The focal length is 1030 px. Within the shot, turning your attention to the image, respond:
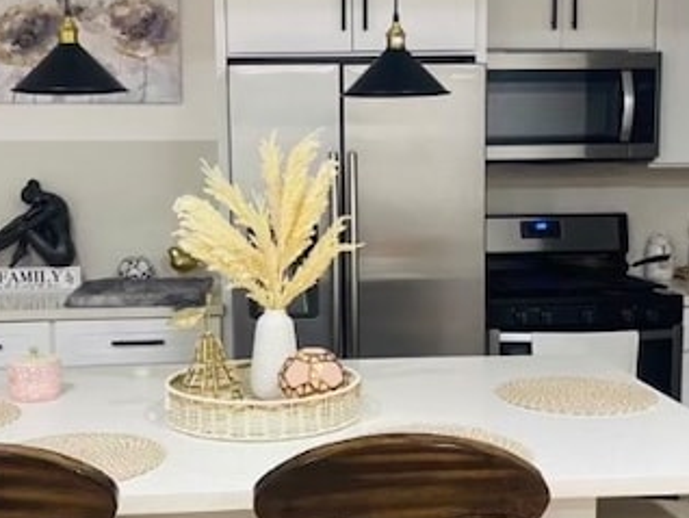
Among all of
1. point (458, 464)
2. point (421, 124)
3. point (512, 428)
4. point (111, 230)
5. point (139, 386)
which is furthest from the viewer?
point (111, 230)

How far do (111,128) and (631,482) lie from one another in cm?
287

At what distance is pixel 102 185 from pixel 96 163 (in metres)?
0.09

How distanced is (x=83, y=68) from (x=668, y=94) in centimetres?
251

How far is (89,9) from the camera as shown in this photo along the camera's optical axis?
3.99m

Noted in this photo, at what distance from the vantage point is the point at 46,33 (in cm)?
399

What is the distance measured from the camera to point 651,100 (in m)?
3.88

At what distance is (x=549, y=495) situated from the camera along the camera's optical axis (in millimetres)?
1485

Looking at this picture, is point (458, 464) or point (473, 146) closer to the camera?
point (458, 464)

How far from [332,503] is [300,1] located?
242 cm

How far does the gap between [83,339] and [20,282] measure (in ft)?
1.92

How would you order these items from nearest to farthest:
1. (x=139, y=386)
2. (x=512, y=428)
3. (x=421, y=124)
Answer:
(x=512, y=428) < (x=139, y=386) < (x=421, y=124)

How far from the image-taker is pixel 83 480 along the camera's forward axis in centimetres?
141

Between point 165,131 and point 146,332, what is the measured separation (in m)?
0.93

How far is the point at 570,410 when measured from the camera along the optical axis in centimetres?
219

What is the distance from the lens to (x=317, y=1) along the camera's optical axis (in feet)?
11.6

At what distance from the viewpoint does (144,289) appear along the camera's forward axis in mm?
3759

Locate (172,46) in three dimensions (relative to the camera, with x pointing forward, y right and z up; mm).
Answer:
(4038, -679, 834)

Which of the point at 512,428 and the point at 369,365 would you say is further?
the point at 369,365

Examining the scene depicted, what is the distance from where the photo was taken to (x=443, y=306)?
356 cm

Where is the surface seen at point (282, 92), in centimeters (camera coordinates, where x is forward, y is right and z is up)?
(343, -21, 56)

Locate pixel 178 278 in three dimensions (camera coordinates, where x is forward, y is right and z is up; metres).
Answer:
(4.05, -0.66, -0.08)
